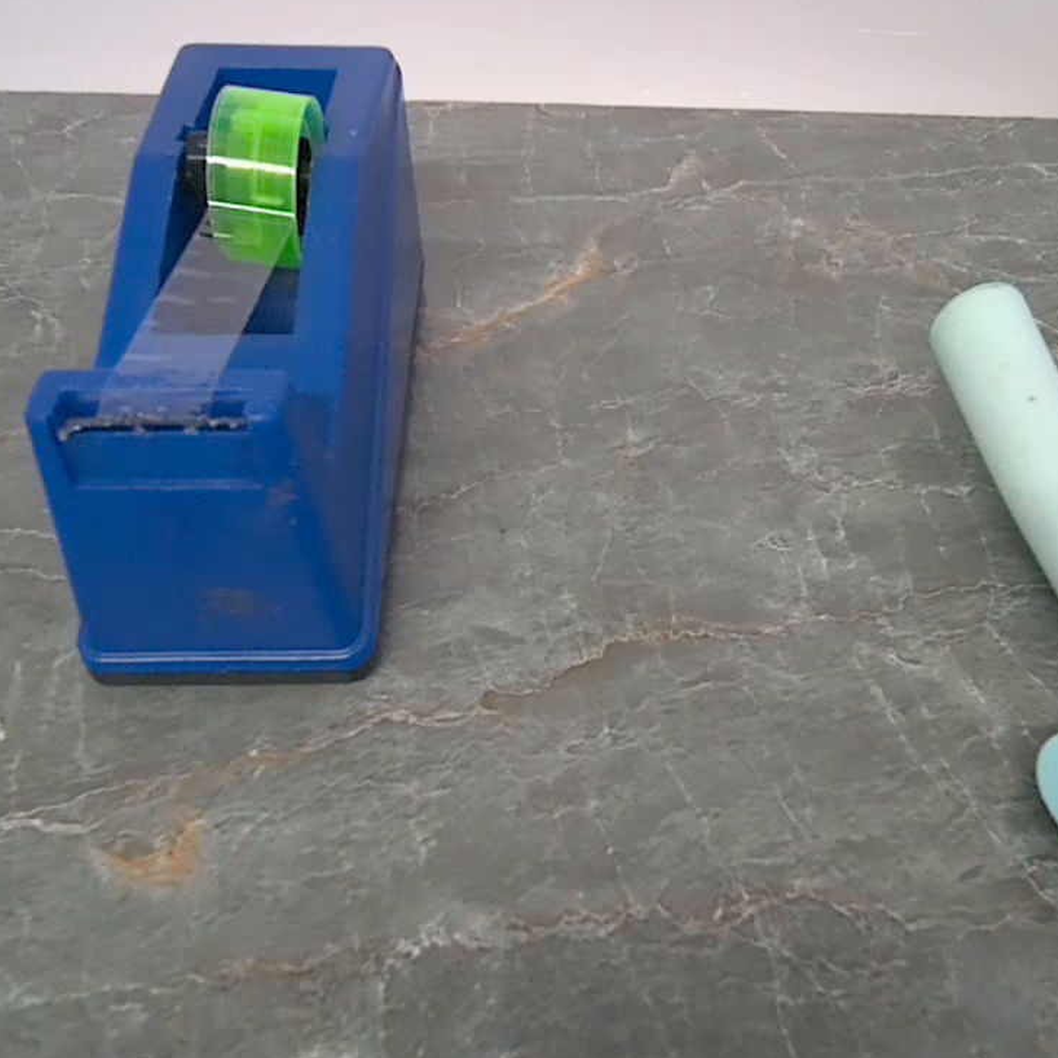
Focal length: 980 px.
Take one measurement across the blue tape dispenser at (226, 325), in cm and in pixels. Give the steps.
Real size ≈ 15.4 cm
Edge pixels: (184, 676), (260, 48)
Apparent size = √((260 − 184)² + (676 − 48)²) = 633 px
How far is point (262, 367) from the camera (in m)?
0.185
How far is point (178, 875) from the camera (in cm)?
18.4
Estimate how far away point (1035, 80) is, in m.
0.411
